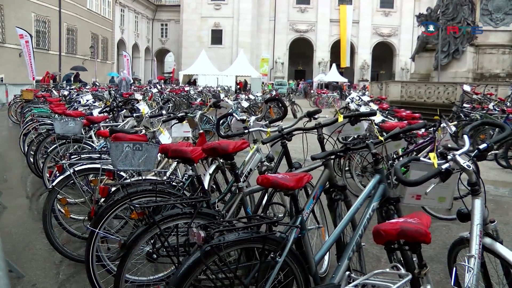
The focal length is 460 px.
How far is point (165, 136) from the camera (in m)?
4.219
